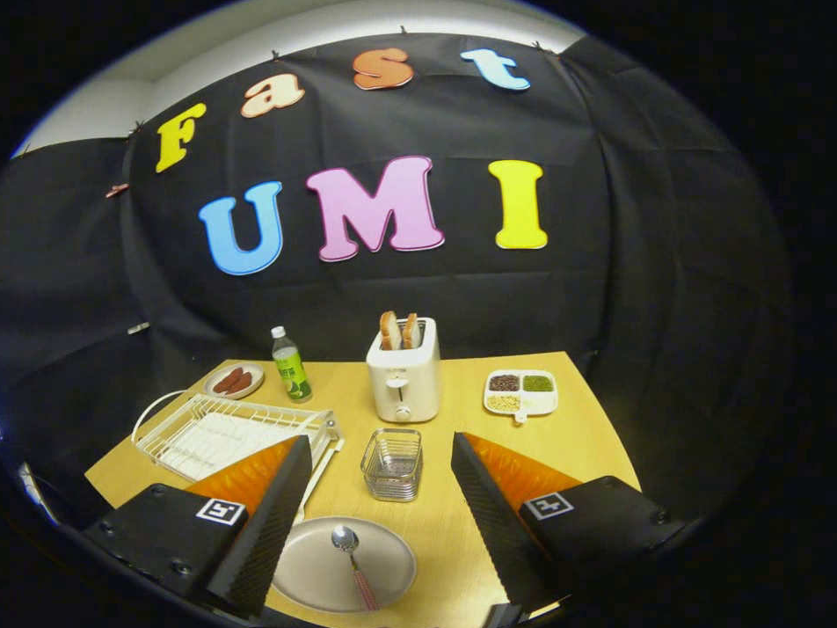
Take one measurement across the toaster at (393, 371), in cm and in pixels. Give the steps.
True span ≈ 12.1 cm
Edge pixels: (369, 373), (438, 368)
Span in pixels = sqrt((438 - 369)^2 + (373 - 368)^2) = 69 px
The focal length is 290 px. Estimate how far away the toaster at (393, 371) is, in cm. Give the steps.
Depth = focal length * true span / span in pixels = 290 * 12.1 / 69 = 50.9 cm
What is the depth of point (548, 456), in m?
0.374
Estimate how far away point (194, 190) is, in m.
0.742
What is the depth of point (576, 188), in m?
0.618
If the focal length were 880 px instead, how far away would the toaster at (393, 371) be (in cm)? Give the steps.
Depth = focal length * true span / span in pixels = 880 * 12.1 / 69 = 154.3 cm
